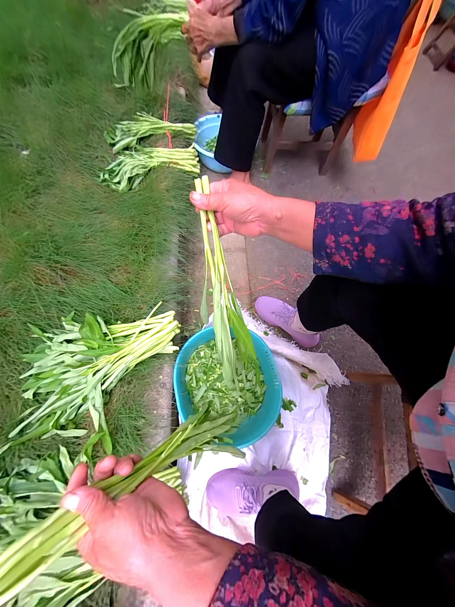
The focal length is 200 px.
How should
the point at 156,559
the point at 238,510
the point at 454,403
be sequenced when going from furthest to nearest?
the point at 238,510 → the point at 454,403 → the point at 156,559

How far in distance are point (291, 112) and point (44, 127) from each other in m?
1.047

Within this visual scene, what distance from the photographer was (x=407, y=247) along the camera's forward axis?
0.784 feet

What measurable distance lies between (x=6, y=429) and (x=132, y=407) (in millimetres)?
297

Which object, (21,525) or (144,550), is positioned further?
(21,525)

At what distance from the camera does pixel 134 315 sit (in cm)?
56.5

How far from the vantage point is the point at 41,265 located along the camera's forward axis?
61.2cm

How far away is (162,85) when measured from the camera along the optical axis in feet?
3.363

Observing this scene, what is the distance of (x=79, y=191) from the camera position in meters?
0.814

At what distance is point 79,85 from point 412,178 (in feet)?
5.744

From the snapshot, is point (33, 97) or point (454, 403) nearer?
point (454, 403)

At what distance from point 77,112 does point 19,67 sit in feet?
1.281

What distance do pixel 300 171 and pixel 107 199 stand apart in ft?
2.968

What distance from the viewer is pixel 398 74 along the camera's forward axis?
1.955 feet

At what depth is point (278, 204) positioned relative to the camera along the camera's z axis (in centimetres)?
27.2

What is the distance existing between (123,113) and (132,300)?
1.102 meters

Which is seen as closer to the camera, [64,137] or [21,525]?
[21,525]

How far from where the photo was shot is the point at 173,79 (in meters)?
1.029

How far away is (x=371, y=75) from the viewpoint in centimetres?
63.2

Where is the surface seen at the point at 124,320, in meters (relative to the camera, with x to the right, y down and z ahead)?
(-0.297, 0.048, 0.581)

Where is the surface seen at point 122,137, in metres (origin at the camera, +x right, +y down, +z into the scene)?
(-0.462, -0.726, 0.884)

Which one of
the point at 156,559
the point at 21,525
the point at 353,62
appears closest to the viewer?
the point at 156,559

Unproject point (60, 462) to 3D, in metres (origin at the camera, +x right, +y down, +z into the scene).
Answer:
(-0.369, 0.351, 0.445)
